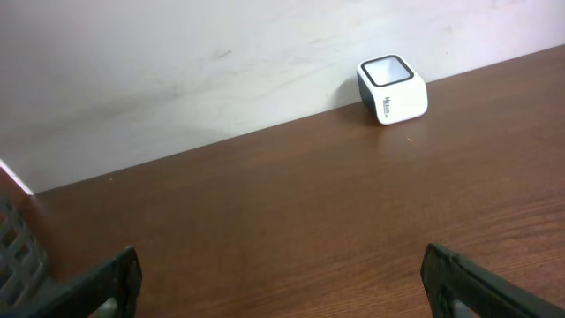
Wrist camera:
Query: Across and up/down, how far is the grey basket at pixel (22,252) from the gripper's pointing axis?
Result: To line the gripper up with the grey basket at pixel (22,252) in its own frame, it should move 291 millimetres left and 160 millimetres down.
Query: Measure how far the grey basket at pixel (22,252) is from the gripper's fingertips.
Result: Measured at the fingertips, my distance to the grey basket is 372 millimetres.
